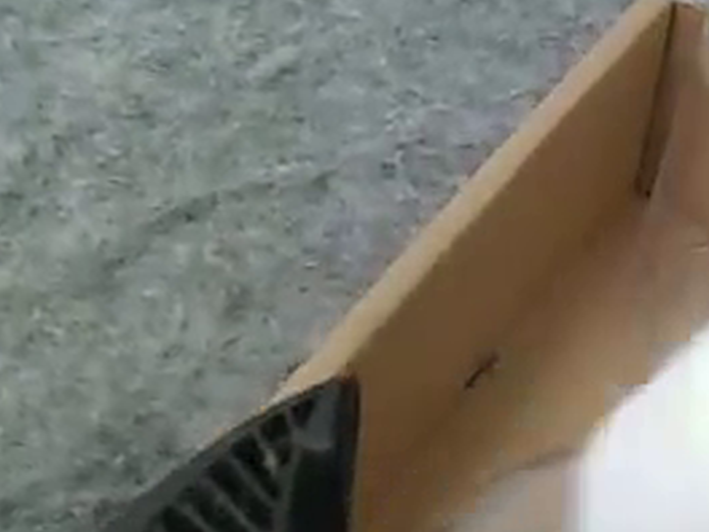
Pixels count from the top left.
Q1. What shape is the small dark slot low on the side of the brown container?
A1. Short and narrow

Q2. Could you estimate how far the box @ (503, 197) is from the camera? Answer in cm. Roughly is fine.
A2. Looks like 18 centimeters.

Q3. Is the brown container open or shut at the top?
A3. It is open at the top.

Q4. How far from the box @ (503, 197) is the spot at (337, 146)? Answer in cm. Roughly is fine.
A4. ~8 centimeters

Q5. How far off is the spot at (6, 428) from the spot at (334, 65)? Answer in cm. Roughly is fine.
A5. Just about 10 centimeters.

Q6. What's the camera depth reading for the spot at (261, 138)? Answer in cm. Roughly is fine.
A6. 26 centimeters or so.

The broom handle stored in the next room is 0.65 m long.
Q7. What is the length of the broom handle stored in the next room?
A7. 0.65 m

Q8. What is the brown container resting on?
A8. A speckled grey surface

